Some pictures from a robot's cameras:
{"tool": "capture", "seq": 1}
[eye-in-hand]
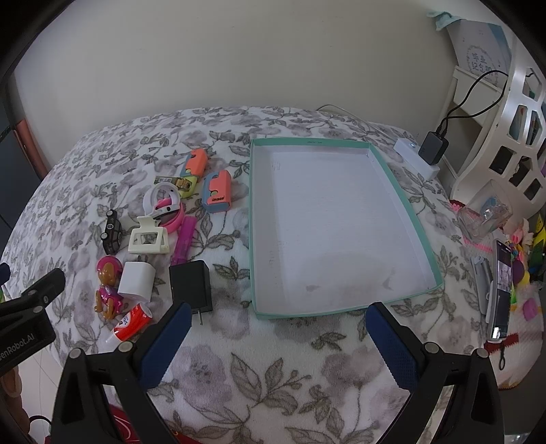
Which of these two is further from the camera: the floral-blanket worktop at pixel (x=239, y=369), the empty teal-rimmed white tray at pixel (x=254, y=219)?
the empty teal-rimmed white tray
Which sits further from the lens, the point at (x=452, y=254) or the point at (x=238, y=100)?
the point at (x=238, y=100)
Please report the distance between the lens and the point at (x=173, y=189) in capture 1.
27.5cm
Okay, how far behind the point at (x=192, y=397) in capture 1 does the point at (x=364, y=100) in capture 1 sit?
30.0cm
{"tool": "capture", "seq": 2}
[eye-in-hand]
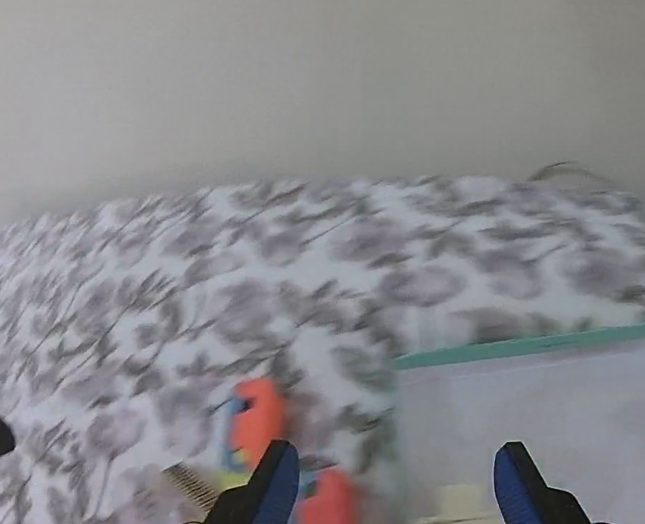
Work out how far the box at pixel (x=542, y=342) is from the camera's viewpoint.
26.3cm
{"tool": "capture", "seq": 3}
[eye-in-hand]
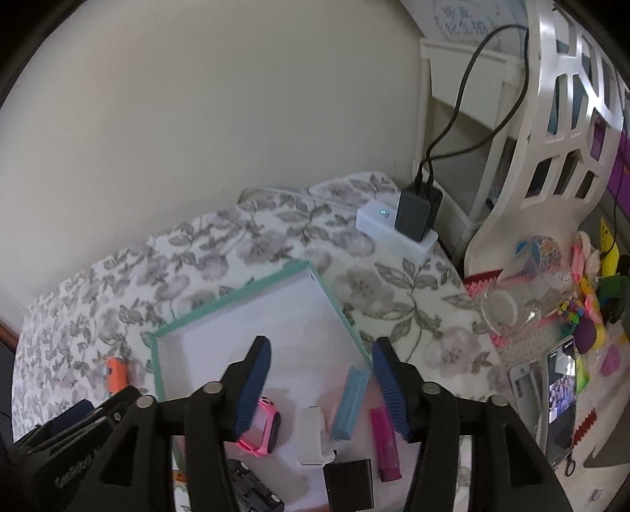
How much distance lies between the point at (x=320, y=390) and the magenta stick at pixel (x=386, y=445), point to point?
8.9cm
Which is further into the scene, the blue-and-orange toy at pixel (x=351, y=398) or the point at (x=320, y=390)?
the point at (x=320, y=390)
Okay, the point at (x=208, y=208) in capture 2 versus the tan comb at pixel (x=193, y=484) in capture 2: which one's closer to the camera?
the tan comb at pixel (x=193, y=484) in capture 2
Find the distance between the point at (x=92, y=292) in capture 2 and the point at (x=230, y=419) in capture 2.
29.5cm
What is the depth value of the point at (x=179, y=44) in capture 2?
46.4cm
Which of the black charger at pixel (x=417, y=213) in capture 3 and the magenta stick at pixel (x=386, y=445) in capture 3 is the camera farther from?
the black charger
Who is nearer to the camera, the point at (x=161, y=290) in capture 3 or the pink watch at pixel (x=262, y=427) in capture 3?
the pink watch at pixel (x=262, y=427) in capture 3
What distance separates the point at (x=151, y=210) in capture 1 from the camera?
23.4cm
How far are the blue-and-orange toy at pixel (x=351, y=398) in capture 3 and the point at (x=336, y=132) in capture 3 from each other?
42.4cm
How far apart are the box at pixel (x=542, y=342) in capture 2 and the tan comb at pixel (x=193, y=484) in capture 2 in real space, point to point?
25.9cm
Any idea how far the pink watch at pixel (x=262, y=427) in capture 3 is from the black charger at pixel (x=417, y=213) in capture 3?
29.2cm
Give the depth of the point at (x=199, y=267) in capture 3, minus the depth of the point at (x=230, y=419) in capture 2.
5.3cm
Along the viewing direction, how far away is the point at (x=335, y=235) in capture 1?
26.7cm
